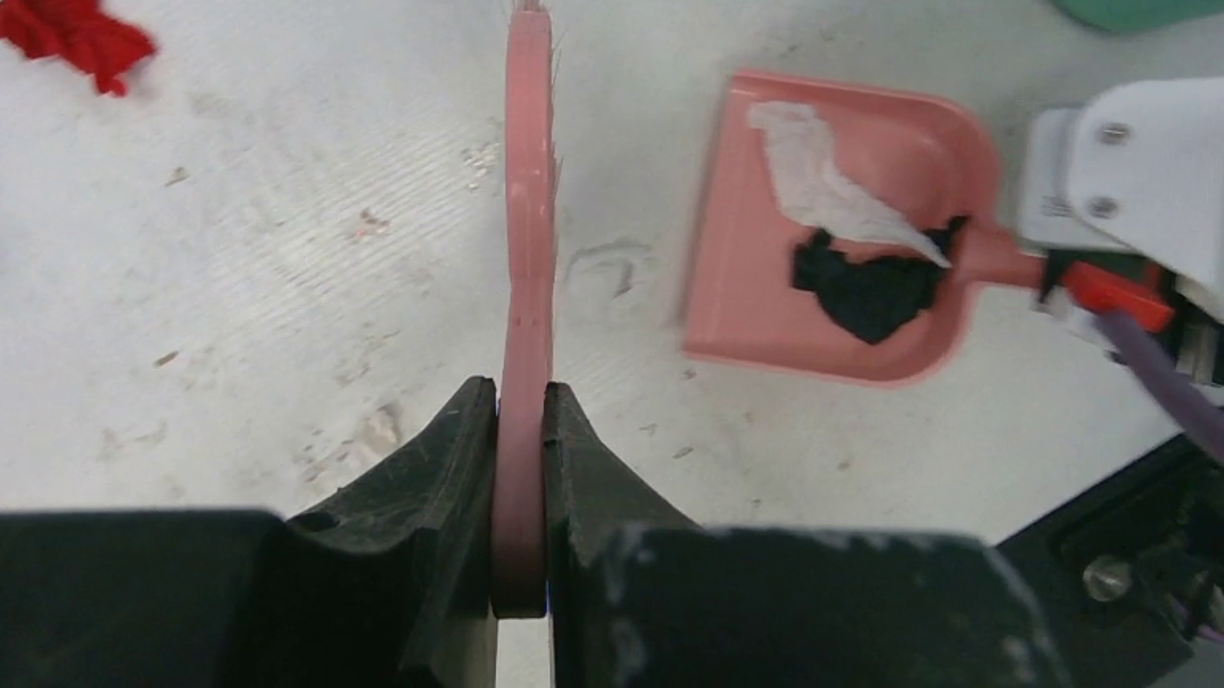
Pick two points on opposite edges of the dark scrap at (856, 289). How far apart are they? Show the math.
Actual size ~ 6.4 cm
Edges: (794, 270), (923, 309)
Size in pixels = sqrt((923 - 794)**2 + (309 - 270)**2) = 135 px
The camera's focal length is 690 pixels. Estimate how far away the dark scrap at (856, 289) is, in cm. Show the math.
Depth = focal length * actual size / size in pixels = 690 * 6.4 / 135 = 32.7 cm
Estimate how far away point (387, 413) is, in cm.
36.5
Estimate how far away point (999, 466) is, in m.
0.404
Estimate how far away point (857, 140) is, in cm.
36.0
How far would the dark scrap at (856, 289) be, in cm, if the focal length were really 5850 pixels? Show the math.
Depth = focal length * actual size / size in pixels = 5850 * 6.4 / 135 = 277.3 cm
